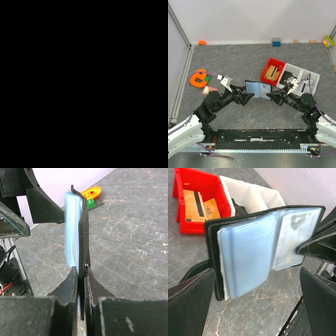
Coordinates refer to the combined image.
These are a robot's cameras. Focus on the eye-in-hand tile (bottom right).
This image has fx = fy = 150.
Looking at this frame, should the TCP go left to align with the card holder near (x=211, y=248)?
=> yep
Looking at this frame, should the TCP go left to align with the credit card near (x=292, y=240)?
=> nope
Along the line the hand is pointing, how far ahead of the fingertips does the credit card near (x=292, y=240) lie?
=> approximately 5.9 centimetres
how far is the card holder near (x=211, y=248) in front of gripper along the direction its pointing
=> approximately 0.9 centimetres
